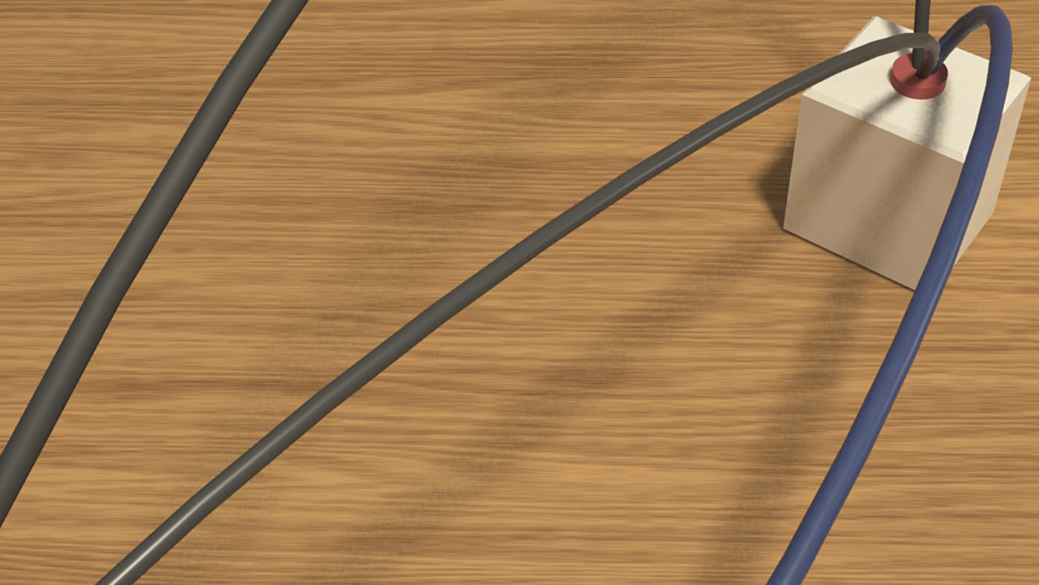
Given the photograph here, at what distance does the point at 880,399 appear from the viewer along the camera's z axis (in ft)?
1.105

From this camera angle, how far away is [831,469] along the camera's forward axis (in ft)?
1.075

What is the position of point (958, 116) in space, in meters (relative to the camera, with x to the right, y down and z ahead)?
(0.145, -0.058, 0.513)

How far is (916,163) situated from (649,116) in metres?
0.136

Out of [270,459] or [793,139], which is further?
[793,139]

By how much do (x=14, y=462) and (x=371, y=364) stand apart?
0.093 meters

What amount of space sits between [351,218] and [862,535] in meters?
0.225

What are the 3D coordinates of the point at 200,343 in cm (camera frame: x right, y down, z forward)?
(-11.3, 1.8, 54.8)

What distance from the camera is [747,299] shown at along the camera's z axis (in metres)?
0.554

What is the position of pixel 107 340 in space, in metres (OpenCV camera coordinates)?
(-0.146, 0.017, 0.550)

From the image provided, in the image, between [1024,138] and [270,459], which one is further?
[1024,138]

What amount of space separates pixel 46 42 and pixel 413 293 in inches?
8.72

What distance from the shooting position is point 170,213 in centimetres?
23.4

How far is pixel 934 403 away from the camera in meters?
0.521

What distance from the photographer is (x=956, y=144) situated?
504mm

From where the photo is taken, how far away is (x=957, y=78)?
526 millimetres

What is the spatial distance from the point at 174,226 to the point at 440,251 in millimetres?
103

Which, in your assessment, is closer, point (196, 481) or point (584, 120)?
point (196, 481)

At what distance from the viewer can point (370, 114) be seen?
62.6 centimetres

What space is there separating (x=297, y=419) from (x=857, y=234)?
308 mm

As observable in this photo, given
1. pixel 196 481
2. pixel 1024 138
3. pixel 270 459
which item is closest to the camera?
pixel 270 459

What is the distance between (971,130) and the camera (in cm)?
50.8

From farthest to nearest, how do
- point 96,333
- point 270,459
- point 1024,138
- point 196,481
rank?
point 1024,138 → point 196,481 → point 270,459 → point 96,333
